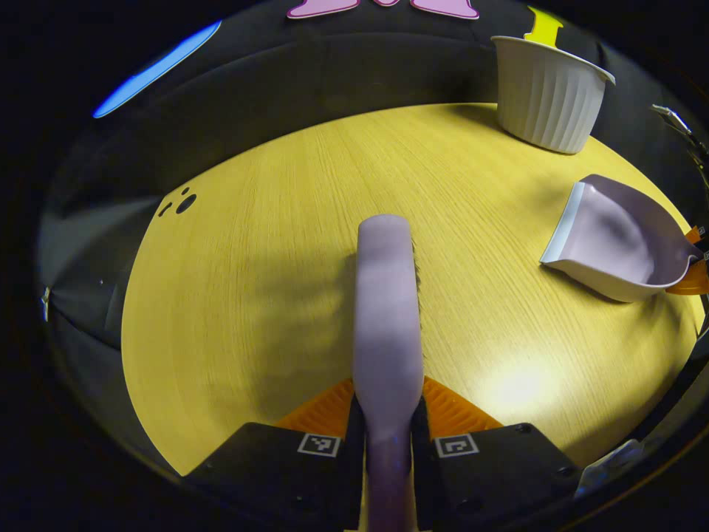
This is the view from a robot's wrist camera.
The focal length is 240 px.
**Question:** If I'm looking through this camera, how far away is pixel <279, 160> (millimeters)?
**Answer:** 324 mm.

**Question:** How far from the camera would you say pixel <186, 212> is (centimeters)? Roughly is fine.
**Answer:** 31 cm.

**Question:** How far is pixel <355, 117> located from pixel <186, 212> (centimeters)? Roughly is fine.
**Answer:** 35 cm.

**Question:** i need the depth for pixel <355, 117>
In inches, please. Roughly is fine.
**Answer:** 14 in.

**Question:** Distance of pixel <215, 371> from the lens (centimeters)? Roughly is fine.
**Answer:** 17 cm.

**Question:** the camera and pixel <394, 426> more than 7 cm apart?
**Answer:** Yep.

